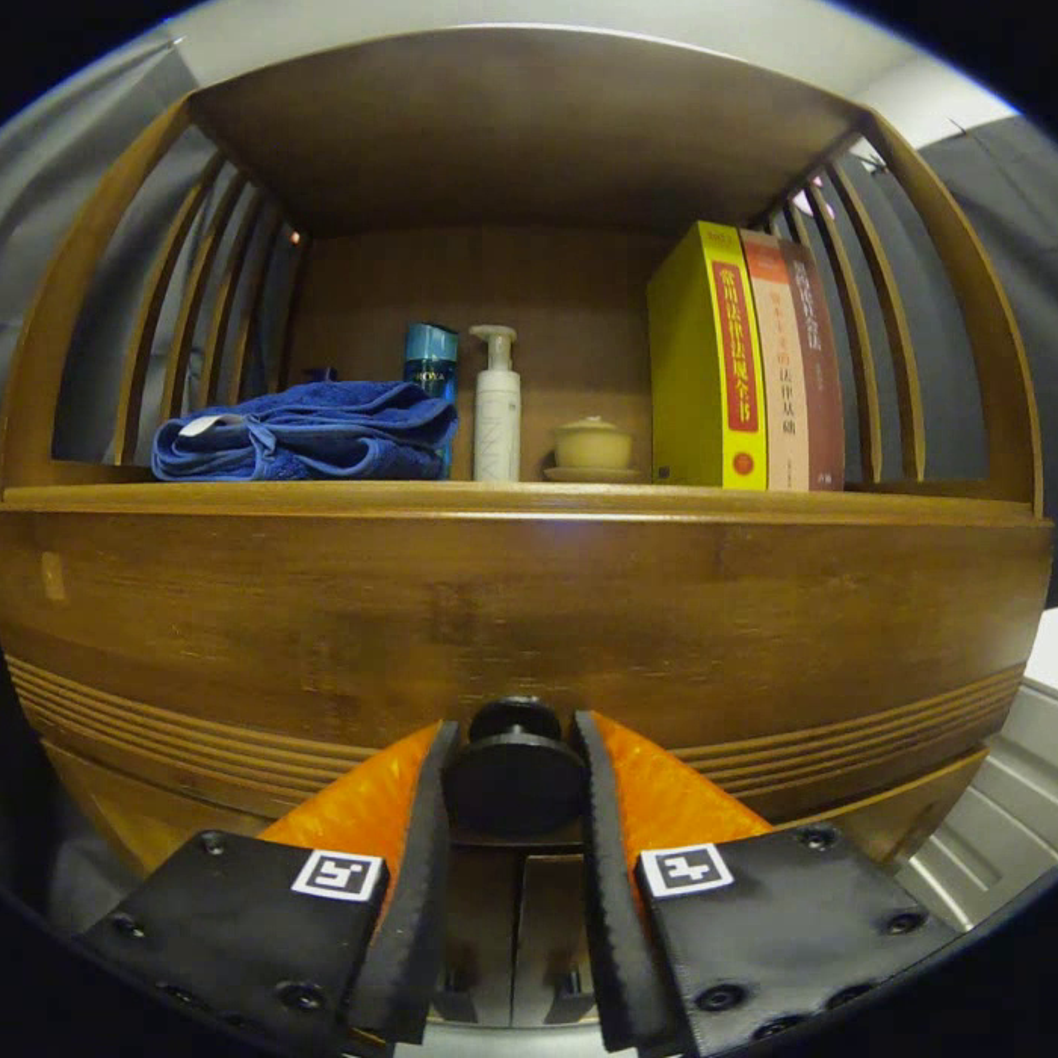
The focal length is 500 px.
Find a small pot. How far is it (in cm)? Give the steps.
Position in the image: (590, 443)
Edges: (556, 442), (632, 442)
Apparent span = 632 − 556 = 76 px
Real span ≈ 6.8 cm
Distance from the camera = focal length × real span / apparent span = 500 × 6.8 / 76 = 44.7 cm
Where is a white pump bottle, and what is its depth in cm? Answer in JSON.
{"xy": [496, 405], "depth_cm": 46.3}
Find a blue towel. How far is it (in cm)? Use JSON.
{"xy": [334, 428], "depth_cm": 24.2}
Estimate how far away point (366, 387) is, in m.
0.314
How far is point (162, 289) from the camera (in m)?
0.258
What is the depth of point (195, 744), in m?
0.142
